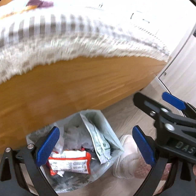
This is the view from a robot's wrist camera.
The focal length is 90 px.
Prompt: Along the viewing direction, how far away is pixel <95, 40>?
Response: 11.0cm

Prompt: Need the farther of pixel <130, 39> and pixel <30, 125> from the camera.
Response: Pixel <30, 125>

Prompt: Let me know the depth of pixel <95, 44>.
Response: 11.4cm

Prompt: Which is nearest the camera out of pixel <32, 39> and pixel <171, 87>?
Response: Pixel <32, 39>

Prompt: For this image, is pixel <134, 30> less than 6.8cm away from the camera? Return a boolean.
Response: False

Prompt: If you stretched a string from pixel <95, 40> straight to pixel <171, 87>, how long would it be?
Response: 122.6cm

